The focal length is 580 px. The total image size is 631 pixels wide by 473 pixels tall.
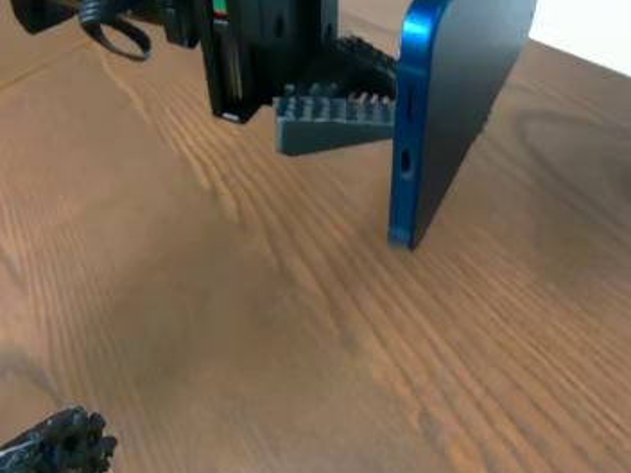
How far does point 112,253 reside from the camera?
0.533 m

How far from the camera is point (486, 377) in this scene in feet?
1.147

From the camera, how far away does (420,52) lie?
131mm

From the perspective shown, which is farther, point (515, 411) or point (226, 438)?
point (226, 438)

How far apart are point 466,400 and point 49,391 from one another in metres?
0.305

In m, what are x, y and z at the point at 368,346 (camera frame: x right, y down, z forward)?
(0.036, 0.074, 0.391)

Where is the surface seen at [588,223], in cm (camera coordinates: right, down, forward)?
(19.6, -1.0, 40.1)

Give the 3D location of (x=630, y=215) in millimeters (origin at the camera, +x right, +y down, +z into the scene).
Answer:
(223, -15, 393)

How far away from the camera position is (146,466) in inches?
15.07

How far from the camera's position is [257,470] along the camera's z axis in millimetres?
358

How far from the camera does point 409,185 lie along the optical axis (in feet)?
0.514

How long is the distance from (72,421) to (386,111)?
163 millimetres

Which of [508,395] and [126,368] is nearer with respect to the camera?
[508,395]

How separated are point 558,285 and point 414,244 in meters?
0.244

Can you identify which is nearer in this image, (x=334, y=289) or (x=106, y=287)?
(x=334, y=289)

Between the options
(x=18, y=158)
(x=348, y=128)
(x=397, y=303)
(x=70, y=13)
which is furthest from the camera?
(x=18, y=158)

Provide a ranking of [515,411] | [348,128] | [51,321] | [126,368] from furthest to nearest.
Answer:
[51,321] > [126,368] > [515,411] > [348,128]

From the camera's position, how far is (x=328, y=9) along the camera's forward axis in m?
0.241

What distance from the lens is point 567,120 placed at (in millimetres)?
473

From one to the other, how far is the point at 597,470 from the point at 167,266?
35.5 cm

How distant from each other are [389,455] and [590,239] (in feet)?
0.663

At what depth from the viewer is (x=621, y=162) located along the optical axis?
42.7 cm

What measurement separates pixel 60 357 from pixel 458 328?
306mm
